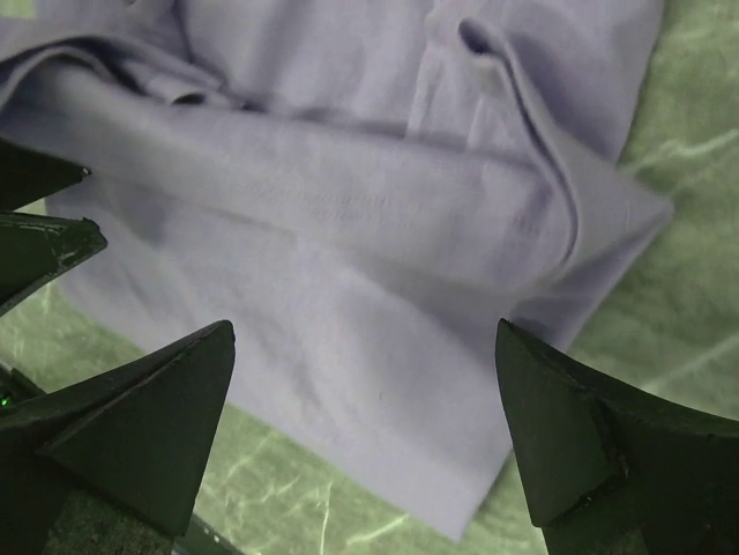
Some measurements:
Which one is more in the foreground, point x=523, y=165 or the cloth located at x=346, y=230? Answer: Should be point x=523, y=165.
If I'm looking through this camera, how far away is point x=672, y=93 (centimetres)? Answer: Its depth is about 11.8 cm.
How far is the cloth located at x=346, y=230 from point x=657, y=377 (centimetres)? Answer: Around 11.5 cm.
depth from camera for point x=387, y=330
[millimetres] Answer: I'd say 181 mm.
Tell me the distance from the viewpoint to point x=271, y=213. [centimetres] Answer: About 17.5 cm from the camera.
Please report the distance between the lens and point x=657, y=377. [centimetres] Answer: Around 14.8 cm.
